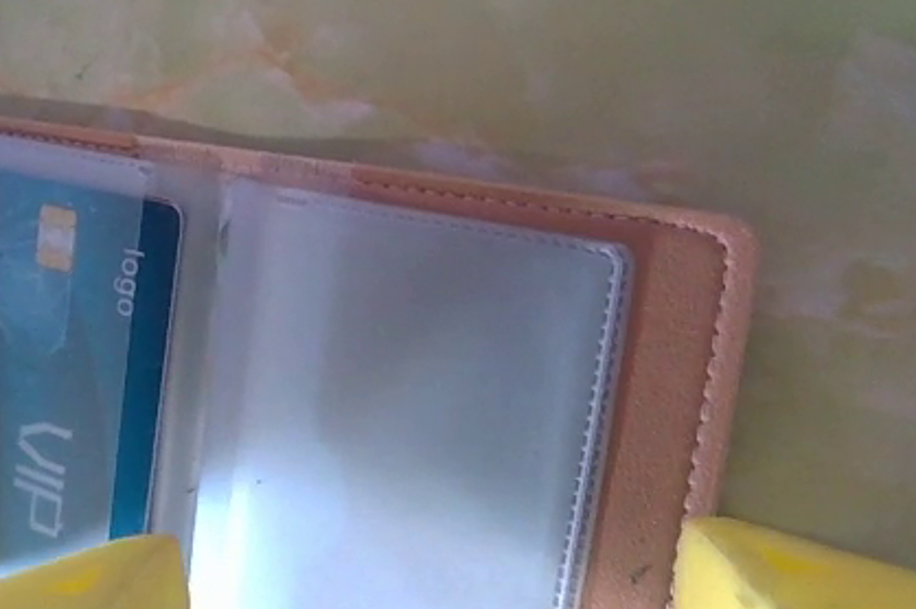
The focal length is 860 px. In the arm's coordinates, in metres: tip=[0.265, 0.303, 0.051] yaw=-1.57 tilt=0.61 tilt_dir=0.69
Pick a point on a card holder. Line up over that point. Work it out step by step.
Card holder: at (443, 430)
Where the gripper would land: (521, 490)
Offset right in the image ≈ -0.011 m
Offset up in the image ≈ 0.008 m
Image right, in the arm's axes = (cos(yaw), sin(yaw)) = (cos(-1.57), sin(-1.57)) = (0.001, -1.000)
Image up, in the arm's axes = (-sin(yaw), cos(yaw)) = (1.000, 0.001)
Move = offset right * image right + offset up * image up = -0.011 * (0.001, -1.000) + 0.008 * (1.000, 0.001) = (0.008, 0.011) m
Goal = tip + move = (0.265, 0.303) + (0.008, 0.011) = (0.273, 0.314) m
Distance to move = sqrt(0.008^2 + 0.011^2) = 0.014 m
Lined up before the move (within 0.02 m)? 0.014 < 0.02, so yes
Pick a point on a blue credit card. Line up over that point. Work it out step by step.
Blue credit card: at (60, 274)
Where the gripper would land: (521, 490)
Offset right in the image ≈ -0.081 m
Offset up in the image ≈ 0.033 m
Image right, in the arm's axes = (cos(yaw), sin(yaw)) = (cos(-1.57), sin(-1.57)) = (0.001, -1.000)
Image up, in the arm's axes = (-sin(yaw), cos(yaw)) = (1.000, 0.001)
Move = offset right * image right + offset up * image up = -0.081 * (0.001, -1.000) + 0.033 * (1.000, 0.001) = (0.033, 0.081) m
Goal = tip + move = (0.265, 0.303) + (0.033, 0.081) = (0.298, 0.384) m
Distance to move = sqrt(0.033^2 + 0.081^2) = 0.087 m
Lined up before the move (within 0.02 m)? 0.087 >= 0.02, so no
